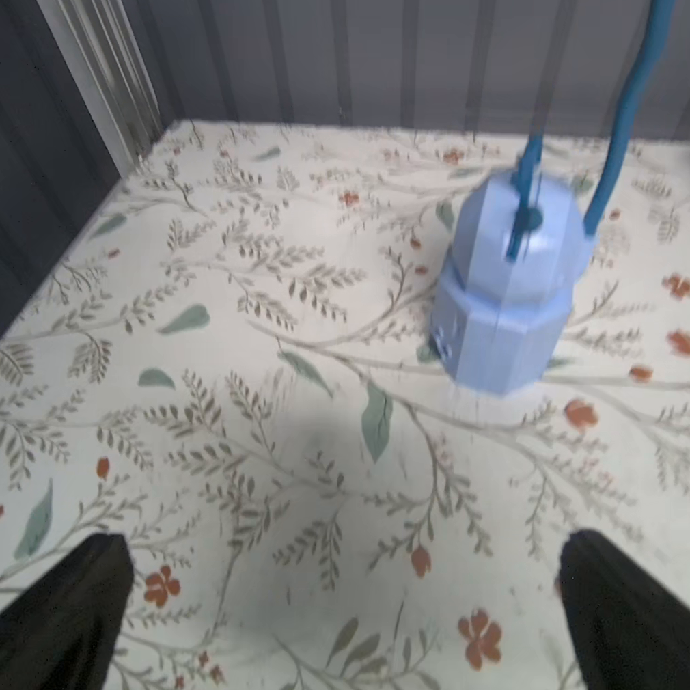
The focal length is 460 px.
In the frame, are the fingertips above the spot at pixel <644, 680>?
yes
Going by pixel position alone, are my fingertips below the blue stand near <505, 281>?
yes
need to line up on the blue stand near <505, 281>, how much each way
right 3 inches / up 0 inches
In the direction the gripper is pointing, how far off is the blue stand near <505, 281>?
4 inches
